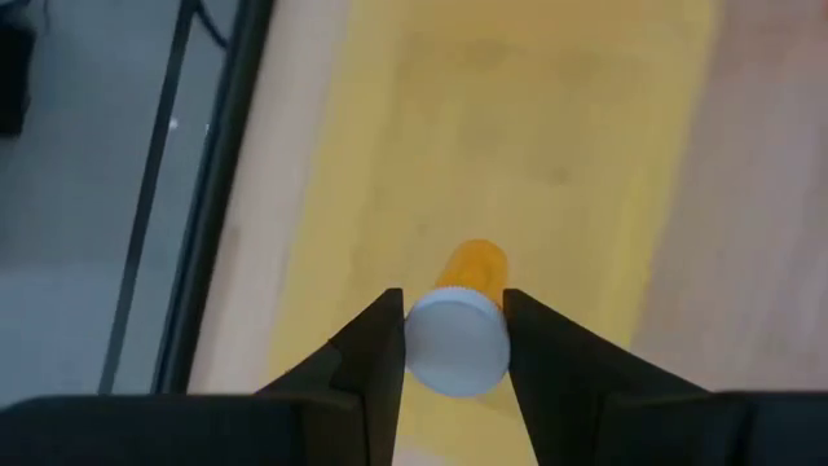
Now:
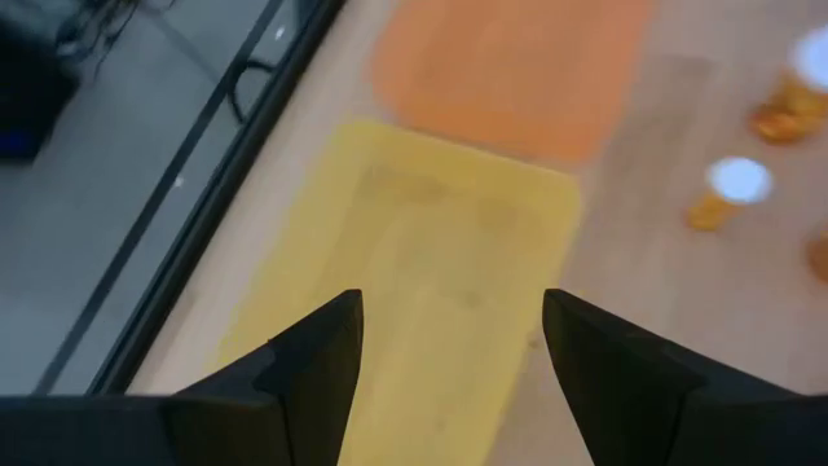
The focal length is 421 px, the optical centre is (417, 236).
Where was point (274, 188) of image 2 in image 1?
[293, 91]
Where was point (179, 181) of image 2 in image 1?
[173, 123]
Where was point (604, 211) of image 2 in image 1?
[725, 32]
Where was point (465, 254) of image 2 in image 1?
[545, 124]
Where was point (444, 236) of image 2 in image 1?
[515, 106]
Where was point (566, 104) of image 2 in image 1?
out of view
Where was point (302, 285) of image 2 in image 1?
[354, 198]
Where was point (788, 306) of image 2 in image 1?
out of view
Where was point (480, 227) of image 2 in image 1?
[560, 86]
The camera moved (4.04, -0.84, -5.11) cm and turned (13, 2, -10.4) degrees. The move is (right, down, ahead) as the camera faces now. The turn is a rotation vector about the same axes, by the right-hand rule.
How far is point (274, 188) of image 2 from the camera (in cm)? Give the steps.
Same point in image 1: (293, 91)
Lens distortion: small
Without the rotation = (293, 91) rotated by (-13, -2, 10.4) degrees = (303, 170)
Shift in x = 303 - 274 = 29 px
Pixels from centre = 303 - 417 = -114 px
Depth = (focal length * move right - pixels from centre * move ahead) / shift = (421 * 4.04 - (-114) * (-5.11)) / 29 = (1700.84 - 582.54) / 29 = 1118.3 / 29 = 38.6 cm
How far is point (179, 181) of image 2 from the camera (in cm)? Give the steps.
Same point in image 1: (173, 123)
Lens distortion: small
Without the rotation = (173, 123) rotated by (-13, -2, 10.4) degrees = (180, 178)
Shift in y = 178 - 181 = -3 px, too small to triangulate
Depth by eye: about 156.4 cm
